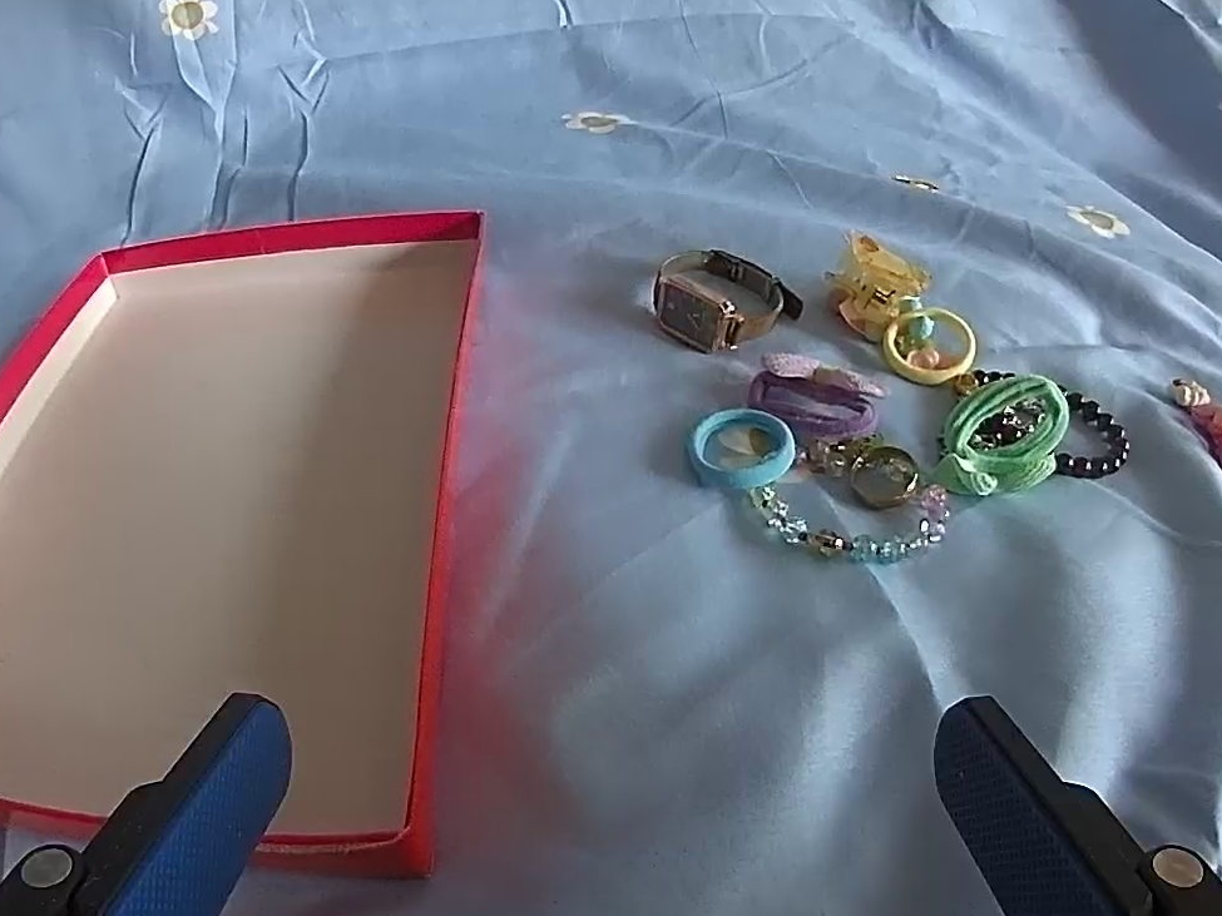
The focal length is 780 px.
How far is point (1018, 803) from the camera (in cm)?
7.9
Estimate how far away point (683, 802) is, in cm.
16.2
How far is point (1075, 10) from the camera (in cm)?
53.3
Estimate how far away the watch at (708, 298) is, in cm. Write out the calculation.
Real span: about 5.1 cm
Opposite edges: (658, 273), (770, 329)
Apparent span = sqrt((770 - 658)^2 + (329 - 273)^2) = 125 px
Depth = focal length * real span / apparent span = 780 * 5.1 / 125 = 31.8 cm
